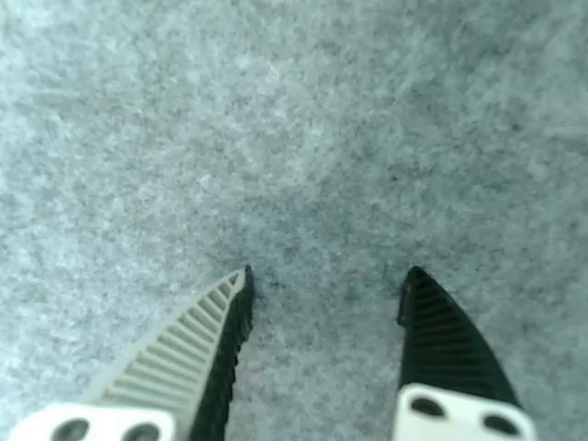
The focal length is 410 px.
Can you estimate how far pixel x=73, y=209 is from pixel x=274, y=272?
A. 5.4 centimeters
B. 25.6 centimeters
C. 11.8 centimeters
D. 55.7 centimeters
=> A
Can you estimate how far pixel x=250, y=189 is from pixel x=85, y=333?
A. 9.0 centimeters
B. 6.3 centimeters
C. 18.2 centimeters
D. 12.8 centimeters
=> B
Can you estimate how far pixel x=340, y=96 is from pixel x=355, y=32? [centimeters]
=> 1.4 centimeters
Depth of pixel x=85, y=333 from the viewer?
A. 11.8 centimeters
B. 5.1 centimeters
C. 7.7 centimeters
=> A
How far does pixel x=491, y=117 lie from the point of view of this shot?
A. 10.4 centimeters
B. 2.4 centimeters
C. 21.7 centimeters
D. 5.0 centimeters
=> A
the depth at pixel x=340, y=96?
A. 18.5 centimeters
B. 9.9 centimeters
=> B
